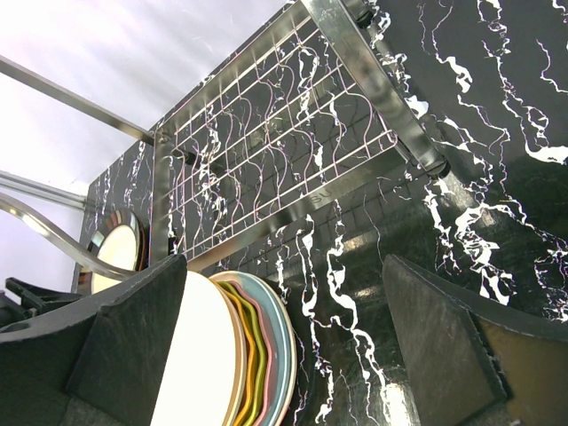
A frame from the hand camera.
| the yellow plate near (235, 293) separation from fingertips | 25.0 centimetres |
